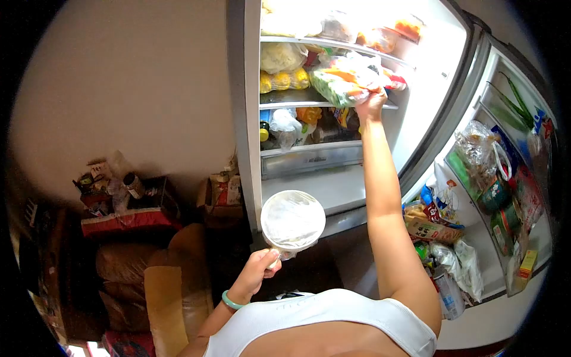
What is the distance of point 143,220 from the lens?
2.756 ft

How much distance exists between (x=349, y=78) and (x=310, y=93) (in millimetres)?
117

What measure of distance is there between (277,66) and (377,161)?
0.982 ft

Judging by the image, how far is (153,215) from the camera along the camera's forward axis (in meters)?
0.87

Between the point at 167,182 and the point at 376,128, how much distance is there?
1.08 m

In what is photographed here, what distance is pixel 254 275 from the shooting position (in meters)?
0.34

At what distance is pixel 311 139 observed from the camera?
0.65 metres

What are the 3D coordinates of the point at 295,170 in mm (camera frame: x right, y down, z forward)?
(37, -19, 554)

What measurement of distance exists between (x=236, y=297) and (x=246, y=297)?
0.02 metres

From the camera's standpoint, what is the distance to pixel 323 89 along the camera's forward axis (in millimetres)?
348

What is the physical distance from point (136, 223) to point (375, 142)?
1.24 metres

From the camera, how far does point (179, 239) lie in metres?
0.74

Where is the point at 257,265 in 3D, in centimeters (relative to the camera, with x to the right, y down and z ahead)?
(-5.3, 18.5, 34.8)

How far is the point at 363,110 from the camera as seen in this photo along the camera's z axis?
361mm

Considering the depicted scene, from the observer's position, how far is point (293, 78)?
15.66 inches

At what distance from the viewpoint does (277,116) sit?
39.1cm

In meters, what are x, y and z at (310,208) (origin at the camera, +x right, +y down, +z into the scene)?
(0.068, 0.079, 0.438)
